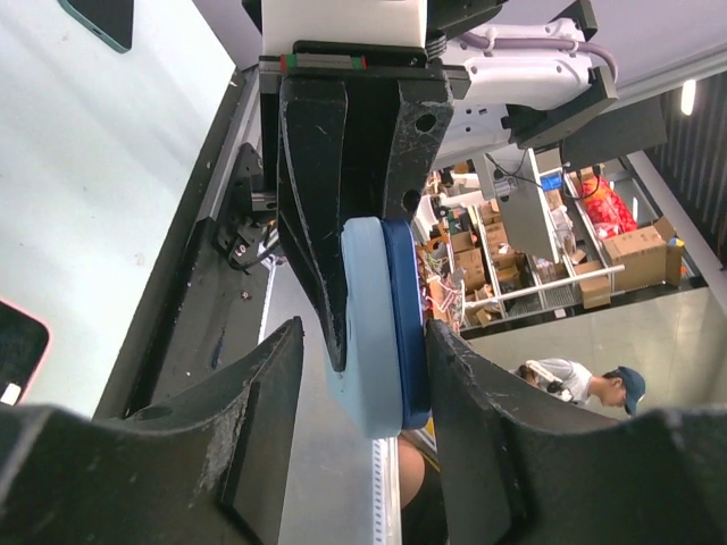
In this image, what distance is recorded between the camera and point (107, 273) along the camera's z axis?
1.196 ft

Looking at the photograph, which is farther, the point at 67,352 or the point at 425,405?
the point at 67,352

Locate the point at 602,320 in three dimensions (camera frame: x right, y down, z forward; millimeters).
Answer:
(2301, 440, 4316)

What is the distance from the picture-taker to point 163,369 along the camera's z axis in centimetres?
39.0

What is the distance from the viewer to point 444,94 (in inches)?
6.38

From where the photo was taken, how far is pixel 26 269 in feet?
0.999

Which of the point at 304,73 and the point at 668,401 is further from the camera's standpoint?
the point at 668,401

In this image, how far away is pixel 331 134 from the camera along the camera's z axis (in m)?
0.161

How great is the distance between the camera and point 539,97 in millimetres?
385

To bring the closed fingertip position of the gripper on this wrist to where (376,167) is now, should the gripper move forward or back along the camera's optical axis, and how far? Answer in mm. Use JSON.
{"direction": "forward", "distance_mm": 36}

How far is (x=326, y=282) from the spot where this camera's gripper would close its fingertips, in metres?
0.044

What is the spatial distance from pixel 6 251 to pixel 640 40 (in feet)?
2.911

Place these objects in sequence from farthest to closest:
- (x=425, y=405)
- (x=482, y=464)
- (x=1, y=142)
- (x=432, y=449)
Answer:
(x=432, y=449)
(x=1, y=142)
(x=425, y=405)
(x=482, y=464)

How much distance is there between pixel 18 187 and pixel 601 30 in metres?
0.799

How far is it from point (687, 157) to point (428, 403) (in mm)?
5174

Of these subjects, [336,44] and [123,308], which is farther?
[123,308]

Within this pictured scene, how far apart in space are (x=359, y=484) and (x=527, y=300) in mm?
4038

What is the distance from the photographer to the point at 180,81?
0.531m

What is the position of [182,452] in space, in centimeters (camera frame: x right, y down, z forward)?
(-2.3, 2.2, 5.5)

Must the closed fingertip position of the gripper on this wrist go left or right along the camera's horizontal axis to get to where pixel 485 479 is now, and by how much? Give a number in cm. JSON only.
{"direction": "right", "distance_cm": 2.2}

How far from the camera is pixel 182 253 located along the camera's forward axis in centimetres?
46.1

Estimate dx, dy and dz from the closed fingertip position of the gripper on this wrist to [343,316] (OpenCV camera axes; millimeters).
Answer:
(-8, 0, 42)

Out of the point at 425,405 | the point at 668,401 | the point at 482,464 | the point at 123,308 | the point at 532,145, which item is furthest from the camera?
the point at 668,401

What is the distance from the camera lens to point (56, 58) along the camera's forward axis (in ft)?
1.225

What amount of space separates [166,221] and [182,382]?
16.1 centimetres

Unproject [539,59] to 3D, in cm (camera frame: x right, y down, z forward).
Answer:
(13.8, -17.4, 35.5)

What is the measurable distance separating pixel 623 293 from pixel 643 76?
4.140 metres
